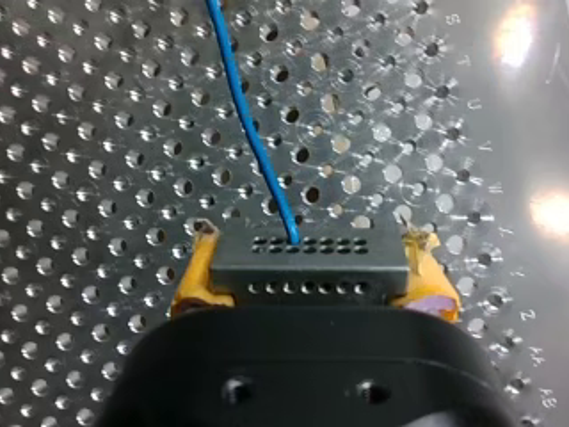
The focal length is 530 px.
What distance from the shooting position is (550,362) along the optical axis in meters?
0.239

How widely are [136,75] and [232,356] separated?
0.725 feet

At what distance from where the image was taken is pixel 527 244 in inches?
9.45

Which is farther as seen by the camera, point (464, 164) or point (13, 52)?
point (13, 52)

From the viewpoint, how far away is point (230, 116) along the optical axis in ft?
0.858

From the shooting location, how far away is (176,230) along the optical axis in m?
0.267

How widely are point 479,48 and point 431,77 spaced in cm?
2.5

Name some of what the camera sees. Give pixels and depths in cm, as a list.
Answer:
- connector [301, 267]: 11.0 cm

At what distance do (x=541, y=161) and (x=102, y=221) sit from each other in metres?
0.213

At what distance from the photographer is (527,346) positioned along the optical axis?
241 mm

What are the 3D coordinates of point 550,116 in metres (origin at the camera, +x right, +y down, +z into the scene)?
(0.120, -0.044, 0.238)

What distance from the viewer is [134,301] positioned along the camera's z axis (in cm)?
27.1

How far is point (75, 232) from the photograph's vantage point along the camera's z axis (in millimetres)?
275

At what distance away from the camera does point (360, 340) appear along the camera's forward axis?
0.079 meters

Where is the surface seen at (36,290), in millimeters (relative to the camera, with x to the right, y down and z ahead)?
(-127, 40, 280)

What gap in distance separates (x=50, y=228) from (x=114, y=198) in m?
0.037

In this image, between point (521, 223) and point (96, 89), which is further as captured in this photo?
point (96, 89)
